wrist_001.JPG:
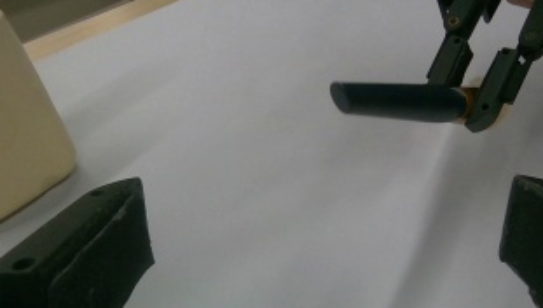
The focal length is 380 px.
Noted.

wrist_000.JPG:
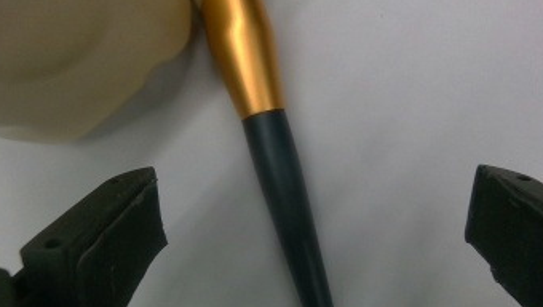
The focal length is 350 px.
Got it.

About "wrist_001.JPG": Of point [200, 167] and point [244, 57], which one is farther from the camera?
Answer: point [244, 57]
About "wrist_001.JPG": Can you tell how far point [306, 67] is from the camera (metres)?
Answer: 0.368
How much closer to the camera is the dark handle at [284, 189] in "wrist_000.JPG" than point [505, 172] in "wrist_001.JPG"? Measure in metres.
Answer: 0.131
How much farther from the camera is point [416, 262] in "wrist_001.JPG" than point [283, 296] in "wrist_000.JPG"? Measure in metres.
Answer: 0.073
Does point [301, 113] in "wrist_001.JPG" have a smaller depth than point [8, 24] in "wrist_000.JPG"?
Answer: no
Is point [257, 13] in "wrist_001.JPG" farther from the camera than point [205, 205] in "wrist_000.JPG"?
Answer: yes
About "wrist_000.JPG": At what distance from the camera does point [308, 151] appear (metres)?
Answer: 0.140
